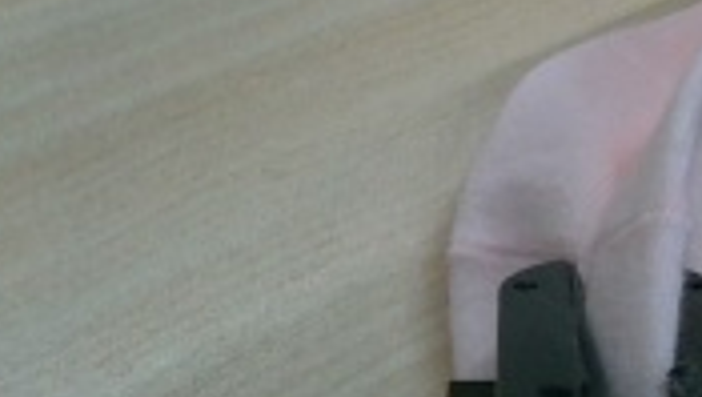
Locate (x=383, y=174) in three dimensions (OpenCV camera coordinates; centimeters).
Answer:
(0.5, -0.3, 13.1)

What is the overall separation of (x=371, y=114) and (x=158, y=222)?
3.4 cm

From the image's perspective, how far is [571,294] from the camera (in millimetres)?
98

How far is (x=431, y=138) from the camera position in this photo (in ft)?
0.438

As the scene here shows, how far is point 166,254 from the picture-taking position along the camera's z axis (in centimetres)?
12.2

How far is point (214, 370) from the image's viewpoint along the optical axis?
0.380 ft

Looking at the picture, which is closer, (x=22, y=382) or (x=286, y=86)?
(x=22, y=382)

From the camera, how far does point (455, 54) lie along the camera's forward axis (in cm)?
14.1

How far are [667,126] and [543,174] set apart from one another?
2.1 centimetres

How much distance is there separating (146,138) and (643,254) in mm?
70

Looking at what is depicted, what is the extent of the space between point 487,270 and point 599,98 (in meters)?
0.036

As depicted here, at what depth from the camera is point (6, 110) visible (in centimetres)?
12.9

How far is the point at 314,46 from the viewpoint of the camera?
139 mm

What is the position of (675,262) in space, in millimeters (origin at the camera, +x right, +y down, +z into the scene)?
(37, 7, 96)

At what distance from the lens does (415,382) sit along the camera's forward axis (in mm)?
117

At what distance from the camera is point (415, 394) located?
0.382 feet

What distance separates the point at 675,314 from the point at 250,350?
56 millimetres

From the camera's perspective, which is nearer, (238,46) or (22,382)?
(22,382)

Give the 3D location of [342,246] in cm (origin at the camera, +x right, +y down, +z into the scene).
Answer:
(-0.1, 0.7, 12.5)
